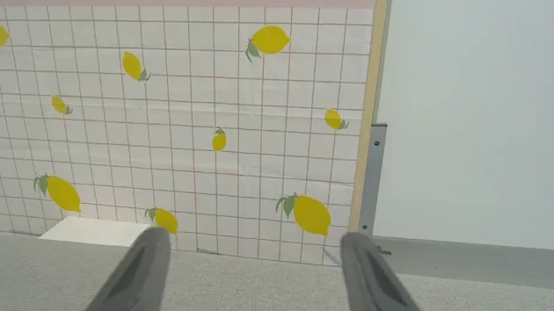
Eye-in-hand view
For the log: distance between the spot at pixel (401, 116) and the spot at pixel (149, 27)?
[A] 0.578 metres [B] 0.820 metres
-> A
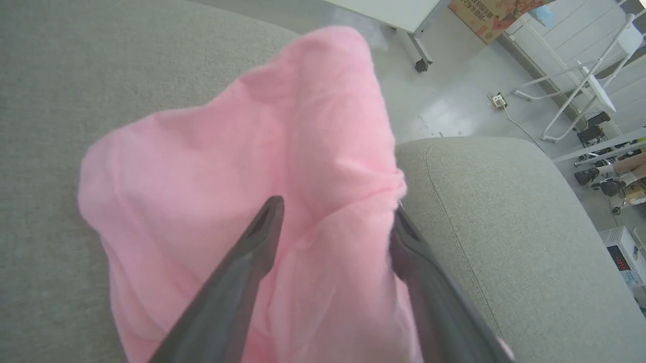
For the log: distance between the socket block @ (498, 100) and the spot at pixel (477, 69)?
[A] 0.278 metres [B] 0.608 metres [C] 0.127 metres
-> A
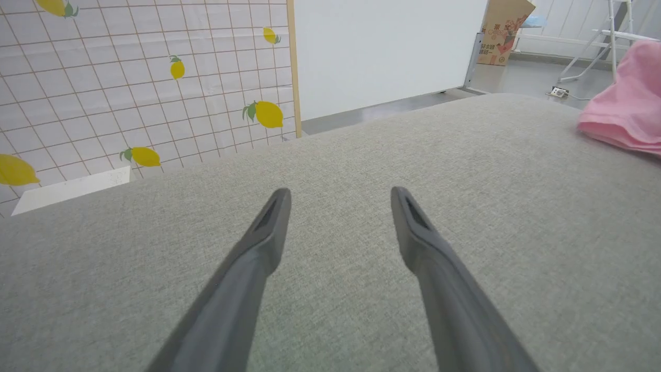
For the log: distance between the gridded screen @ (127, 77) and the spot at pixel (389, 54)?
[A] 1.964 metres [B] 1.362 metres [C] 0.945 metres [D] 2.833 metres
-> C
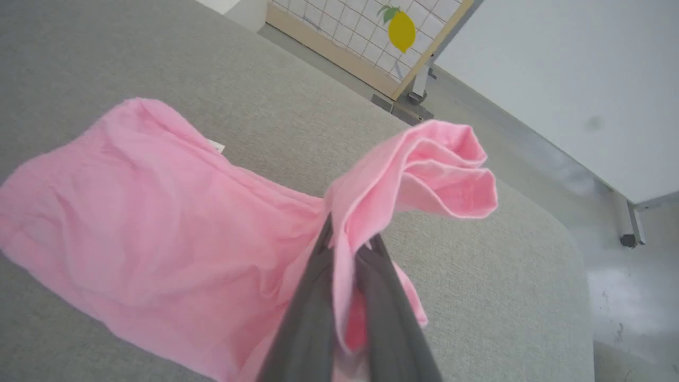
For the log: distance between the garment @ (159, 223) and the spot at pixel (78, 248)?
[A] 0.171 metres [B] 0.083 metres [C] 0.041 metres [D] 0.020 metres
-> C
